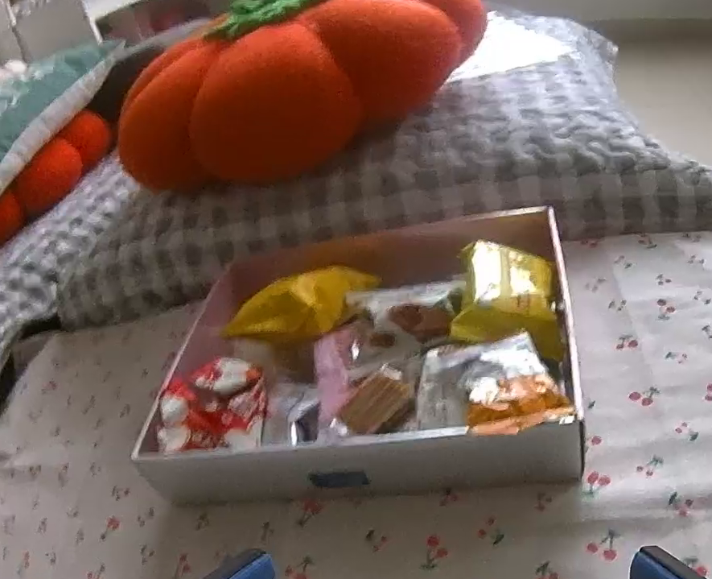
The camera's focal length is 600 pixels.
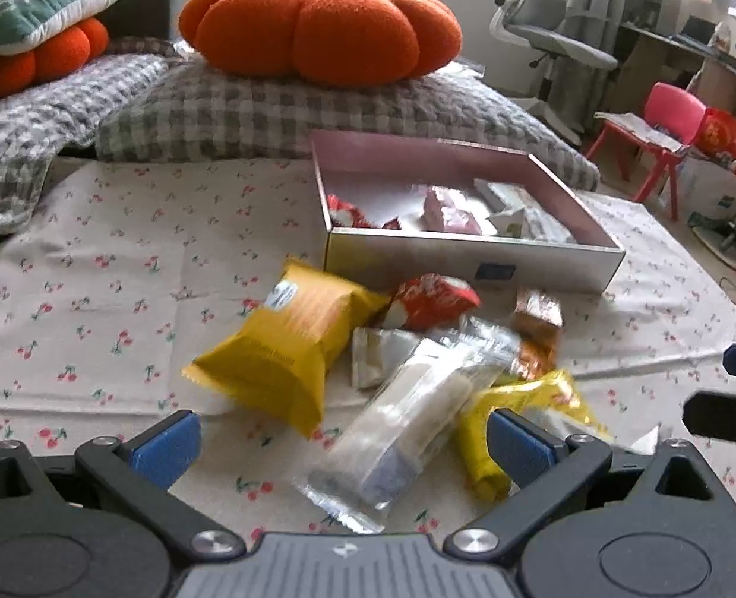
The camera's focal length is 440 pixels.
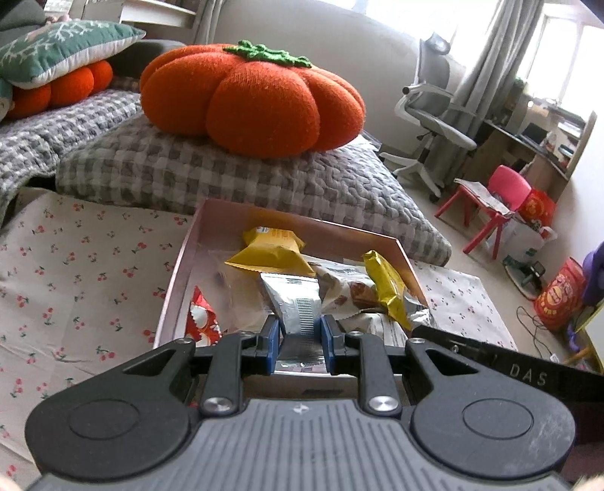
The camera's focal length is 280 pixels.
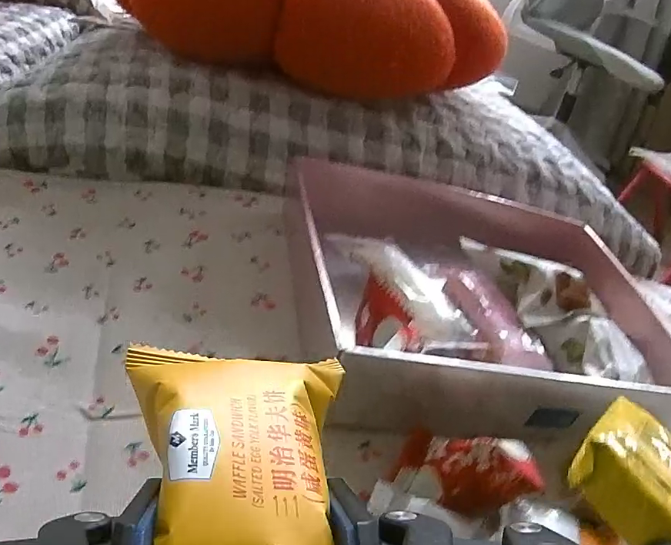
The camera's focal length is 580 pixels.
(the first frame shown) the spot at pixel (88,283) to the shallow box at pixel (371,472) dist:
40 cm
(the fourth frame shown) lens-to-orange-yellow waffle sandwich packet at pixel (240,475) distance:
11 cm
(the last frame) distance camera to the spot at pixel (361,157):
44 cm
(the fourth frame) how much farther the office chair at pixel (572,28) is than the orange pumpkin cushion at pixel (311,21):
132 cm
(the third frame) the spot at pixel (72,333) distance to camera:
18 cm
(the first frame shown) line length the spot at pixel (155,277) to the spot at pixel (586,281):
37 cm
